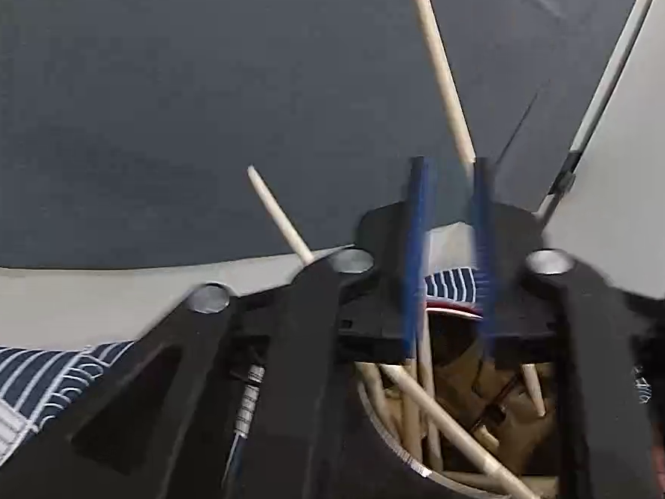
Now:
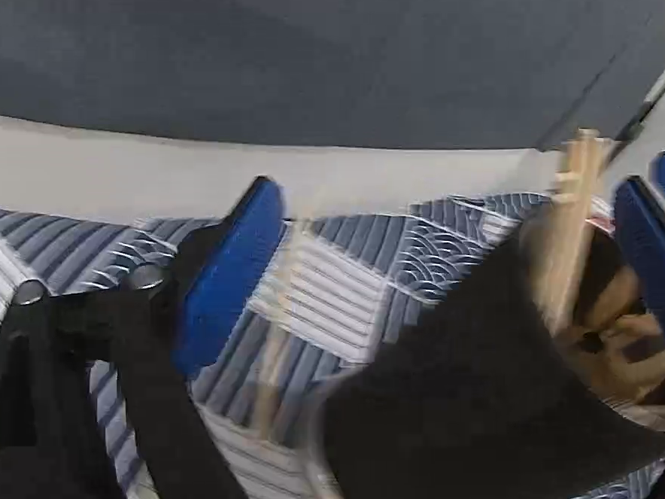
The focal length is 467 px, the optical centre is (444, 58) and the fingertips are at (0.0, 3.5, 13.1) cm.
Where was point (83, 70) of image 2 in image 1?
[9, 218]
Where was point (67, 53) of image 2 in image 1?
out of view
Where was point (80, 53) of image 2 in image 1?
[4, 204]
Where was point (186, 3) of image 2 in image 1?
[79, 153]
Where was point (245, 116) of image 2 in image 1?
[155, 244]
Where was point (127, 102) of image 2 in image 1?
[53, 243]
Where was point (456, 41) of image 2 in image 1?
[341, 145]
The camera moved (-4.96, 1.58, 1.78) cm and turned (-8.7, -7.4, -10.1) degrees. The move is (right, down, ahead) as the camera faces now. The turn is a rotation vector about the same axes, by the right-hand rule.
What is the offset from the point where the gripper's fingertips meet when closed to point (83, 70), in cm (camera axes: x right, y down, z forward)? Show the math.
In image 1: (9, 218)
Lens distortion: too large to triangulate
Depth by eye ≈ 19.9 cm
Right of the camera ≈ -19.7 cm
Down from the camera ≈ 0.7 cm
Offset = (right, down, depth) - fingertips = (-19.7, 0.7, 19.9) - (0.0, 3.5, 13.1) = (-19.7, -2.8, 6.8) cm
Between the fingers? no
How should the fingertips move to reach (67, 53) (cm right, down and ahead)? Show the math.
In image 1: out of view, so can't triangulate
Depth by eye ≈ 18.8 cm
Right of the camera ≈ -20.1 cm
Down from the camera ≈ -0.3 cm
Offset = (right, down, depth) - fingertips = (-20.1, -0.3, 18.8) - (0.0, 3.5, 13.1) = (-20.1, -3.8, 5.7) cm
Between the fingers? no
